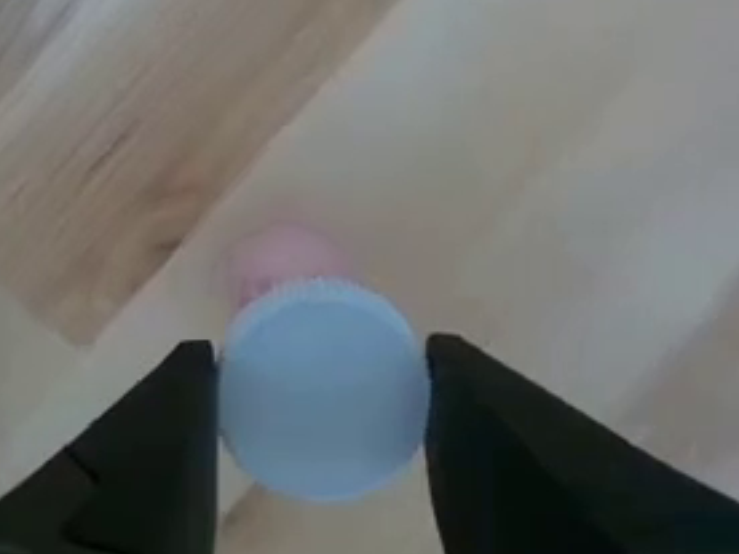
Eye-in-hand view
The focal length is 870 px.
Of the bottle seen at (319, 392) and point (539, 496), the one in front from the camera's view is point (539, 496).
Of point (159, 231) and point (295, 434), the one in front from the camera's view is point (295, 434).
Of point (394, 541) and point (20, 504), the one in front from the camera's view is point (20, 504).
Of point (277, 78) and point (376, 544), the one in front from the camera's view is point (277, 78).
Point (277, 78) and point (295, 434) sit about 3.2 inches from each other.
